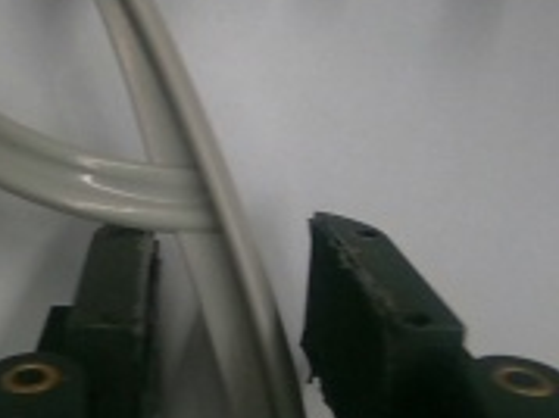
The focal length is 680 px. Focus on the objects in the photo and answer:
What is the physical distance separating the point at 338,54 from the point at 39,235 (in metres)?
0.07

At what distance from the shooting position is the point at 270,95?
0.13 meters

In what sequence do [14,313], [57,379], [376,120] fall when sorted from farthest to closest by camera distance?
1. [376,120]
2. [14,313]
3. [57,379]

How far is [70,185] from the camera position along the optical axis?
0.09 meters

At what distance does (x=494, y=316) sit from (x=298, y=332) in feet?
0.15

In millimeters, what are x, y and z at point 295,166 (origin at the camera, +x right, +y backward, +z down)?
(2, -128, -8)

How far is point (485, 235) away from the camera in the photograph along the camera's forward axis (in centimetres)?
13.5

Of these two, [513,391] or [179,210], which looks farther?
[179,210]

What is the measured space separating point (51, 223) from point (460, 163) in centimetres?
8.1

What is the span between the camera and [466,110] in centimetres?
14.4

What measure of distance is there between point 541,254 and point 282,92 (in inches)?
2.29

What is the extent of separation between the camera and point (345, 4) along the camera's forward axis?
5.70 inches

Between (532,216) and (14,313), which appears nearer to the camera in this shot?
(14,313)

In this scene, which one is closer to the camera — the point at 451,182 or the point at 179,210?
the point at 179,210

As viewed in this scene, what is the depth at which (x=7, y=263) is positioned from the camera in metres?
0.09

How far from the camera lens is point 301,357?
101 mm

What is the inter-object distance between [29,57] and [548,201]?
0.10m

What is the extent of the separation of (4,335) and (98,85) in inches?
2.05

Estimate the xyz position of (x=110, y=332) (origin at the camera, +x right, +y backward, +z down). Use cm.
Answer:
(-1.7, -6.7, 1.3)

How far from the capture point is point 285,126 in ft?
0.43

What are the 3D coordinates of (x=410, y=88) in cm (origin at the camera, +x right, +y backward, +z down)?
(2.5, -14.2, -2.4)

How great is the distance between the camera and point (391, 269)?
0.271 feet

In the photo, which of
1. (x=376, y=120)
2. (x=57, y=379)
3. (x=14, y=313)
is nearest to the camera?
(x=57, y=379)
